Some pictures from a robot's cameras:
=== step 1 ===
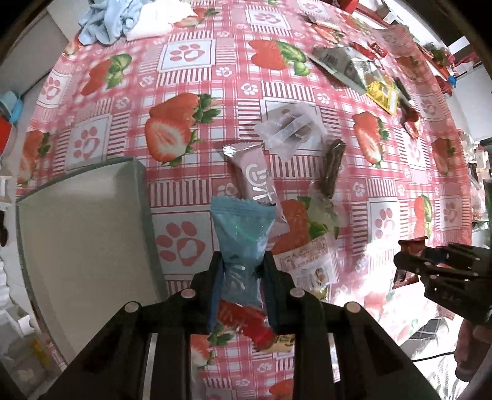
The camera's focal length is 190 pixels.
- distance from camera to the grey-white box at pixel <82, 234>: 15 cm.
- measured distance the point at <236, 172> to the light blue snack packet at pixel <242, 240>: 10 cm.
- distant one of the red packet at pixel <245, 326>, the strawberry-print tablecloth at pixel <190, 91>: The strawberry-print tablecloth.
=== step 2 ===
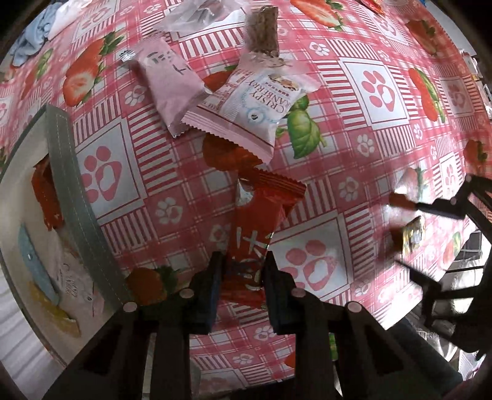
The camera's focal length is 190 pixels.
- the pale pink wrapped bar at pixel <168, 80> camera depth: 10 cm.
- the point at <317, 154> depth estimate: 12 cm.
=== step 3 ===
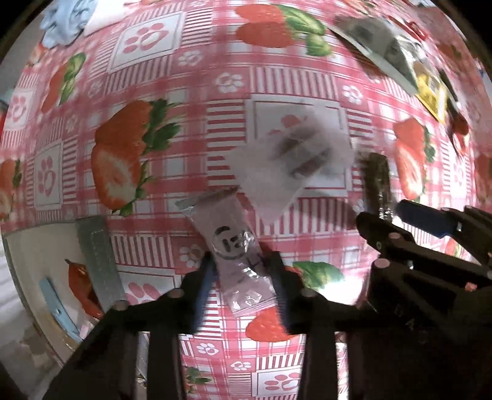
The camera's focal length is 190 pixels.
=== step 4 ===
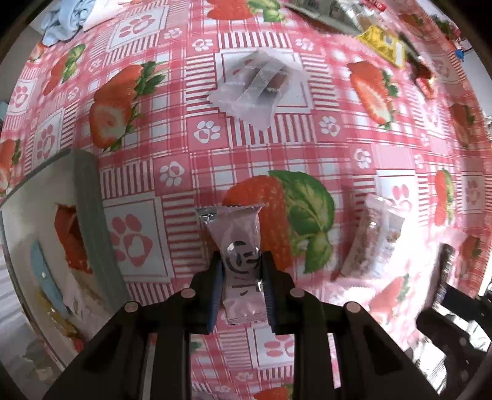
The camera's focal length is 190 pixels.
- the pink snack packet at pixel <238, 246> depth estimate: 12 cm.
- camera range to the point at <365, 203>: 13 cm.
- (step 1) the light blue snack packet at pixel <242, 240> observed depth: 10 cm.
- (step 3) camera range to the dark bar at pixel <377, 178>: 12 cm.
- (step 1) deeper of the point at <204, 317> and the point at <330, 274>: The point at <330, 274>.
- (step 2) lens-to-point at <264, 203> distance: 10 cm.
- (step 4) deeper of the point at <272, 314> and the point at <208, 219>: The point at <208, 219>.
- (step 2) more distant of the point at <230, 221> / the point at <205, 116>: The point at <230, 221>.
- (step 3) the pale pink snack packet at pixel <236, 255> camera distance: 11 cm.
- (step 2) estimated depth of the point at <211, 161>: 11 cm.
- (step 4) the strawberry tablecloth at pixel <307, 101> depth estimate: 13 cm.
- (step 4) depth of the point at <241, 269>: 12 cm.
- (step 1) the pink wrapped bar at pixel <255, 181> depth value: 17 cm.
